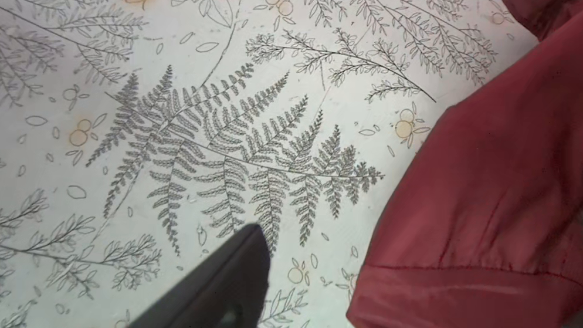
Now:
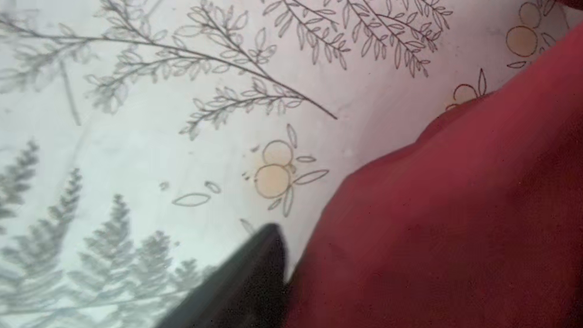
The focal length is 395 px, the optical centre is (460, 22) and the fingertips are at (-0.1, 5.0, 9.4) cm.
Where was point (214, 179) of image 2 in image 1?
[377, 124]
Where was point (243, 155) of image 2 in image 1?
[391, 114]
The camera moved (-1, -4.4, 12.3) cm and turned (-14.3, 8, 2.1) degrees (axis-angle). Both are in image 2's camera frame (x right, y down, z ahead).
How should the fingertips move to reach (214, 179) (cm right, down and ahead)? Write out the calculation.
Same point in image 1: (377, 124)
Lens distortion: small
Corrected for the turn = (377, 124) rotated by (14.3, -8, -2.1) degrees = (323, 29)
Parallax in y = 29 - 179 = -150 px
Pixels from centre = 29 - 22 = 7 px
Depth = (focal length * move down - pixels from centre * move ahead) / parallax = (395 * (-4.4) - 7 * 12.3) / (-150) = (-1738 - 86.1) / (-150) = -1824.1 / (-150) = 12.2 cm
Right of the camera: about -7.6 cm
Down from the camera: about 4.5 cm
From the fingertips = (right, down, depth) - fingertips = (-7.6, 4.5, 12.2) - (-0.1, 5.0, 9.4) = (-7.5, -0.5, 2.8) cm
Between the fingers? no
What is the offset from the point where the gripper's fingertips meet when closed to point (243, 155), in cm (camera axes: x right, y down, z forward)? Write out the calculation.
Same point in image 1: (391, 114)
Lens distortion: small
Corrected for the turn = (391, 114) rotated by (14.3, -8, -2.1) degrees = (337, 19)
Parallax in y = 19 - 155 = -136 px
Pixels from centre = 19 - 22 = -3 px
Depth = (focal length * move down - pixels from centre * move ahead) / parallax = (395 * (-4.4) - (-3) * 12.3) / (-136) = (-1738 - (-36.9)) / (-136) = -1701.1 / (-136) = 12.5 cm
Right of the camera: about -6.9 cm
Down from the camera: about 3.9 cm
From the fingertips = (right, down, depth) - fingertips = (-6.9, 3.9, 12.5) - (-0.1, 5.0, 9.4) = (-6.8, -1.1, 3.1) cm
Between the fingers? no
